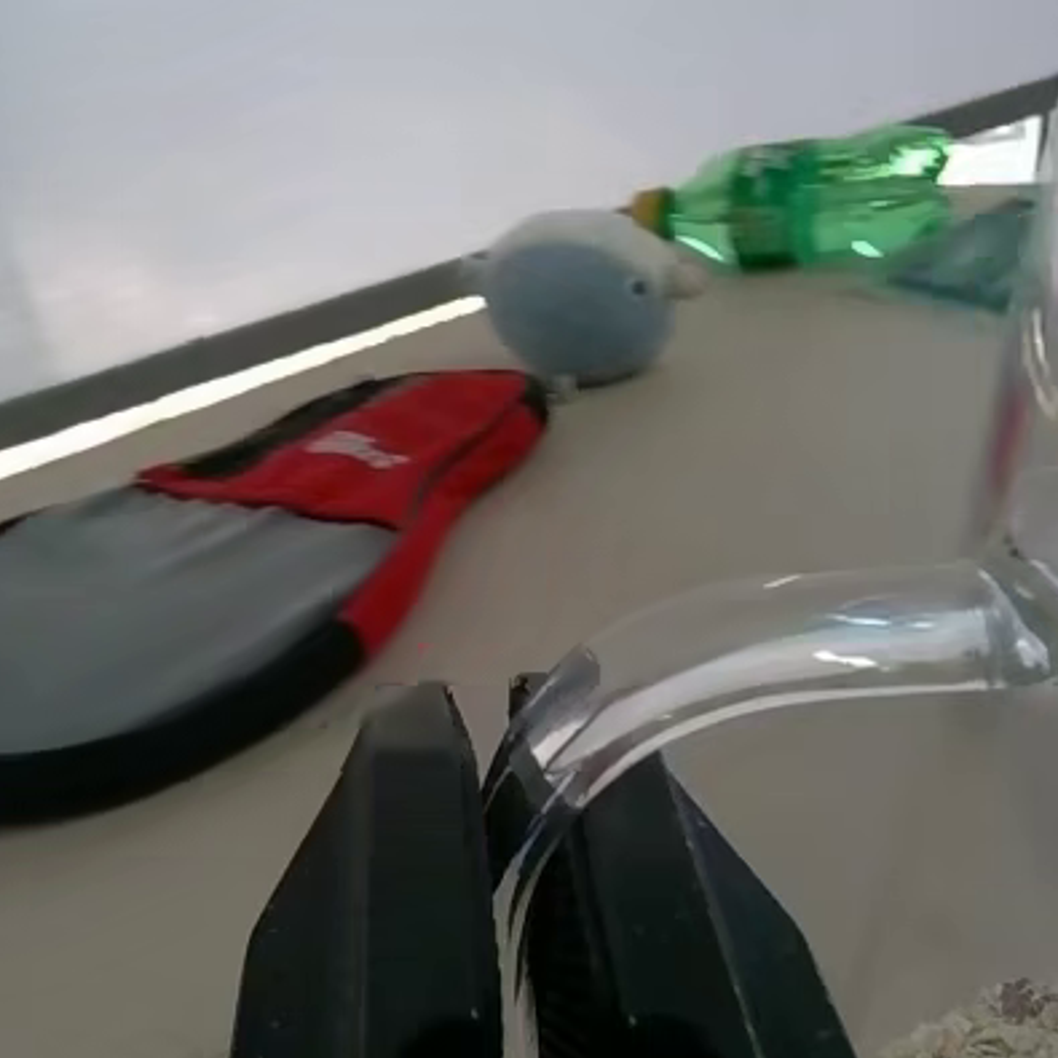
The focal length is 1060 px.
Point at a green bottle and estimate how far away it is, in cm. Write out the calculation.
Location: (812, 199)
Edge pixels: (783, 142), (802, 264)
Size in the image = √((802 − 783)² + (264 − 142)²) = 123 px
Physical size ≈ 5.9 cm
Distance = focal length × physical size / size in the image = 1060 × 5.9 / 123 = 50.8 cm
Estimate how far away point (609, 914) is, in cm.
6.6
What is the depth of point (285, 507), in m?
0.34
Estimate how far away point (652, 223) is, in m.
0.57
